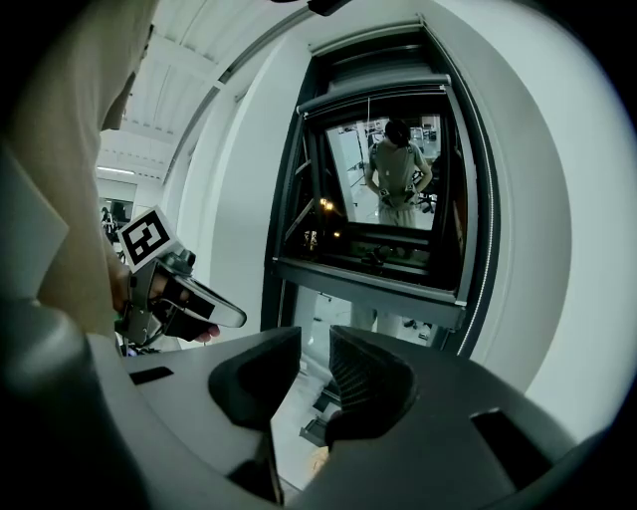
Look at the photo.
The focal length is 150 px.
Of the pair the surface at (216, 141) and the surface at (211, 312), the one farther out is the surface at (216, 141).
The scene depth at the surface at (255, 262) is 24.1in.
The surface at (439, 345) and the surface at (279, 220) are 32.7in apart.
In the depth comparison of the surface at (348, 370) and the surface at (279, 220), the closer one is the surface at (348, 370).
For the surface at (439, 345) versus the surface at (340, 169), closer to the camera is the surface at (439, 345).
From the surface at (216, 141) to the surface at (255, 262) it is 51.5in.
